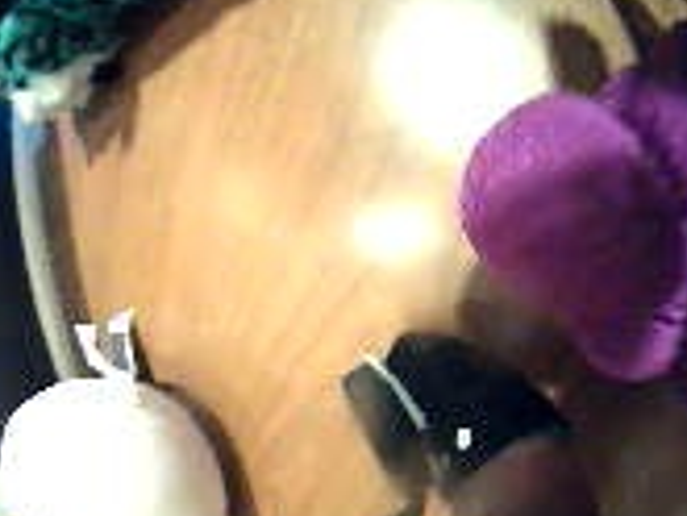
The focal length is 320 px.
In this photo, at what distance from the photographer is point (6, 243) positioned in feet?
0.451

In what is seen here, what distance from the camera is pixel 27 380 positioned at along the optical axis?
128 millimetres

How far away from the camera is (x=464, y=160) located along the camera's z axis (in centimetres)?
9.0

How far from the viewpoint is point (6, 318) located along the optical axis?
0.412 ft

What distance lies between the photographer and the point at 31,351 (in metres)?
0.137
